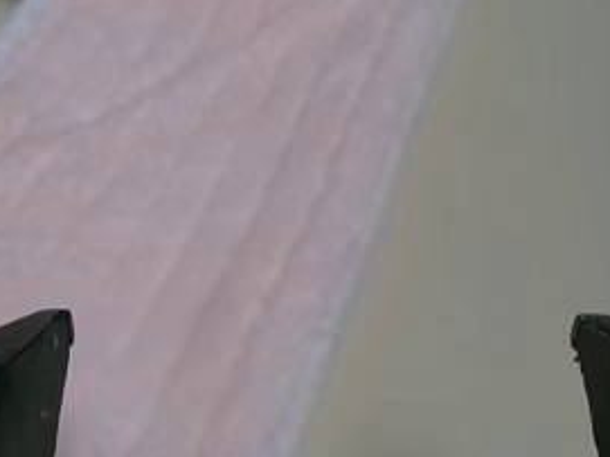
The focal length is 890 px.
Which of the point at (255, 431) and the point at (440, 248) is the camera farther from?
The point at (440, 248)
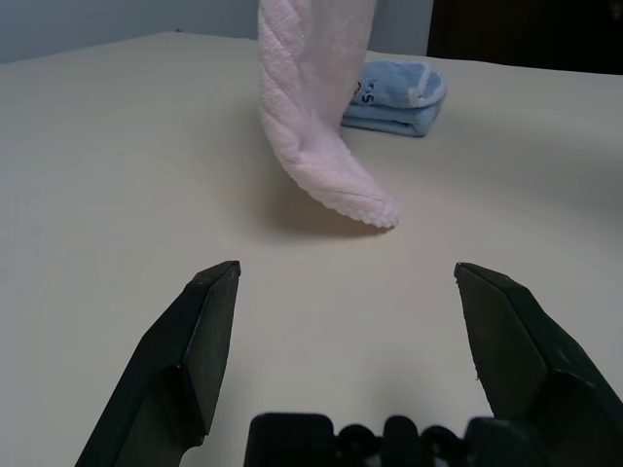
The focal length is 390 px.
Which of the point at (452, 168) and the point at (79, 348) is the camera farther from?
The point at (452, 168)
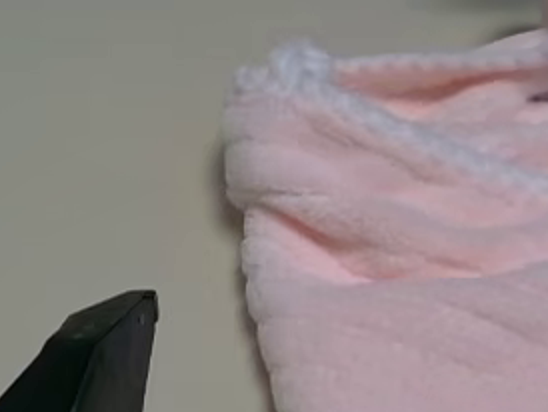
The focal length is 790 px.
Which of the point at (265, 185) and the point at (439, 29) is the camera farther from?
The point at (439, 29)
